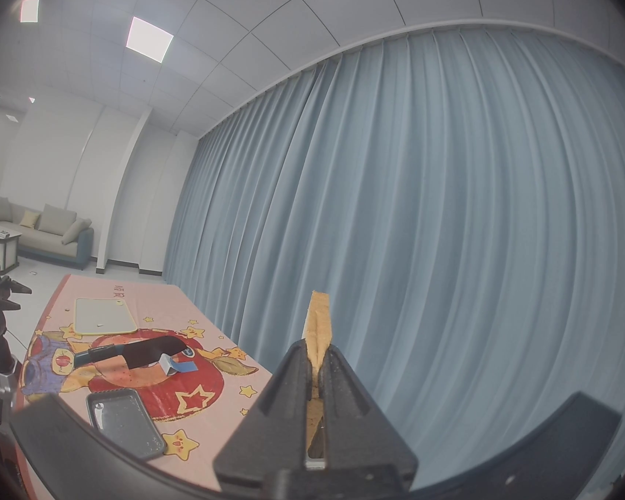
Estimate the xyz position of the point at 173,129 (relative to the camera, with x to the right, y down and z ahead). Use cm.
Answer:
(-284.7, -244.1, 295.0)

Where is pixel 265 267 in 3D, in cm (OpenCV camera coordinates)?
(-30.1, 11.5, 121.6)

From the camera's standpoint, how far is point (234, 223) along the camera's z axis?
5.217 feet

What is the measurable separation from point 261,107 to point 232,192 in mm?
1125

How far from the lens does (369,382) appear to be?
0.717 meters

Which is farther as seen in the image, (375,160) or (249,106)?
(249,106)

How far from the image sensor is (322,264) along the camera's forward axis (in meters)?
0.982

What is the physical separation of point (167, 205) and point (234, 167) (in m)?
2.380

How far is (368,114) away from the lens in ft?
3.086

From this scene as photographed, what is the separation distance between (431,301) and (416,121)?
0.859 m

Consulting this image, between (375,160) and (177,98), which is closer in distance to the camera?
(375,160)

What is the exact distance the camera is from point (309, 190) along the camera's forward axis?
114.1 centimetres

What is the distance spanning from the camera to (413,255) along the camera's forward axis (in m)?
0.735

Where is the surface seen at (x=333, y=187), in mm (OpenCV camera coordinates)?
(114, -340, 1005)

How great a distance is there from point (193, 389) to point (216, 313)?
1.381 meters

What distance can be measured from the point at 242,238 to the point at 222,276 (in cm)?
44.5

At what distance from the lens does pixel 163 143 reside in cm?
296.3

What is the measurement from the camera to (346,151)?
1.008 meters

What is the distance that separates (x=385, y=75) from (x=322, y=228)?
1.118 m

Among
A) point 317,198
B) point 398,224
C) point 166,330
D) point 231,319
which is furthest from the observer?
point 231,319

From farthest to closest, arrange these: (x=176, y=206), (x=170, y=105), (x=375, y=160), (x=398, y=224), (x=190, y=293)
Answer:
(x=176, y=206) > (x=170, y=105) > (x=190, y=293) > (x=375, y=160) > (x=398, y=224)

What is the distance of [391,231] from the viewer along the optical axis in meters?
0.769

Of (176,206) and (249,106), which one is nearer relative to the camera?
(249,106)
